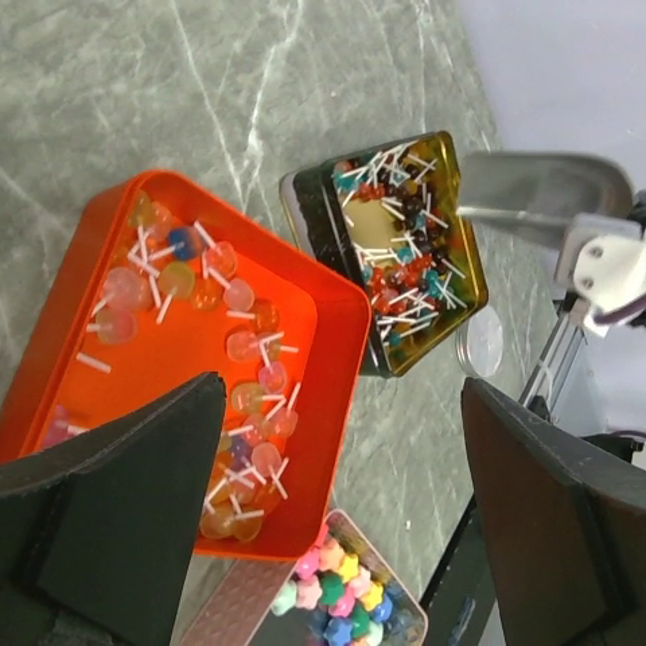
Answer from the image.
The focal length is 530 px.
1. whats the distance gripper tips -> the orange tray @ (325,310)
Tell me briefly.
I'd put it at 257 millimeters.
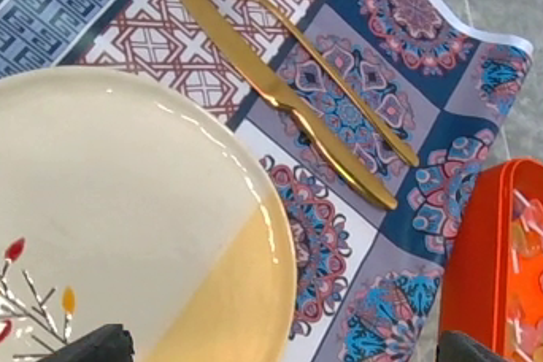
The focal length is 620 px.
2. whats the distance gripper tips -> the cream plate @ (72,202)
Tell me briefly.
I'd put it at 205 millimeters.
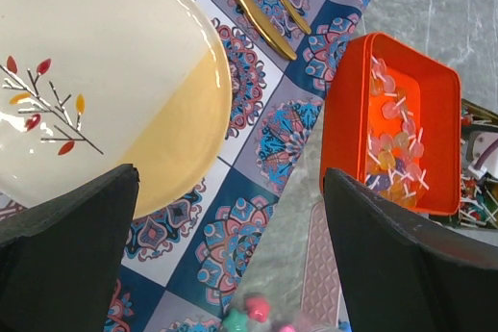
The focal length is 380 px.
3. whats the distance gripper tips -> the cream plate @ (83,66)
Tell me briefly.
I'd put it at 181 millimeters.
